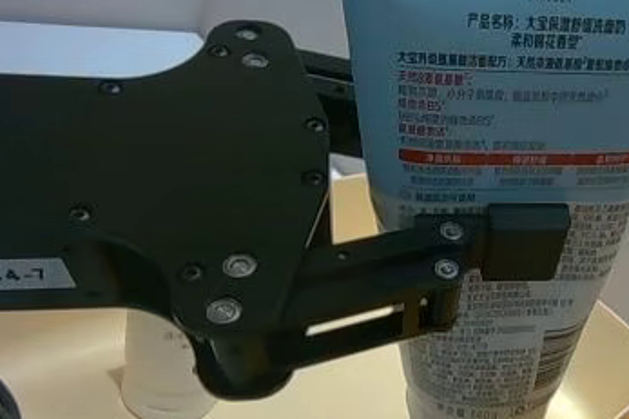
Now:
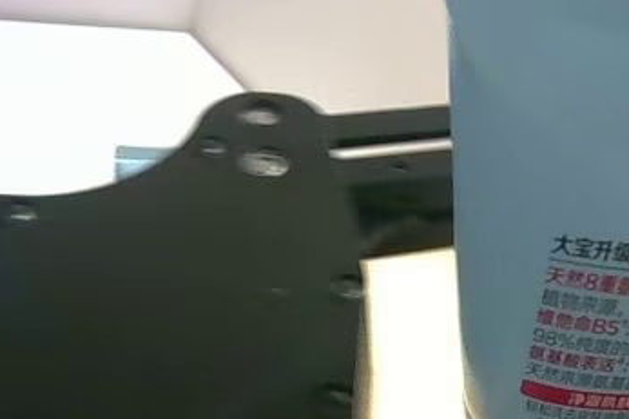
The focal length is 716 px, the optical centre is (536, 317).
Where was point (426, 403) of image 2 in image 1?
hidden
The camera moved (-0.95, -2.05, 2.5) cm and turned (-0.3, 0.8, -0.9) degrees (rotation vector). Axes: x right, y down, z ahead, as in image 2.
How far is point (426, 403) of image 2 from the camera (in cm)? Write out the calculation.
Match in image 1: hidden, so can't triangulate
Depth by eye ~ 46.8 cm
